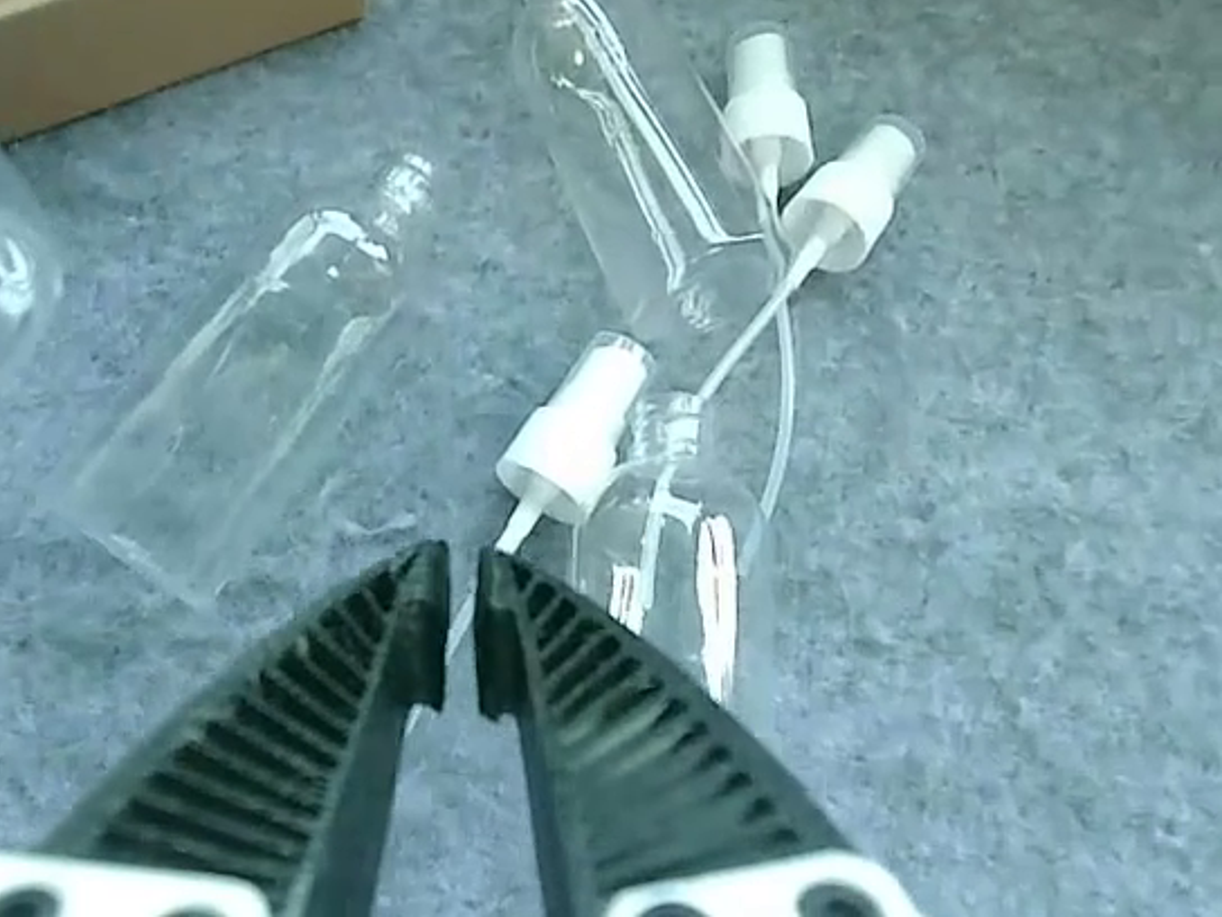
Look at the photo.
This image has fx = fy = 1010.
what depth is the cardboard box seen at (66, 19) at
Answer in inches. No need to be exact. 10in
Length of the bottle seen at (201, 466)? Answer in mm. 118mm
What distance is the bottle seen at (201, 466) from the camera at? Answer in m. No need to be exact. 0.23m
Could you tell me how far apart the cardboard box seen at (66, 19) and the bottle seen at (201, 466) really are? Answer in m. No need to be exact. 0.11m
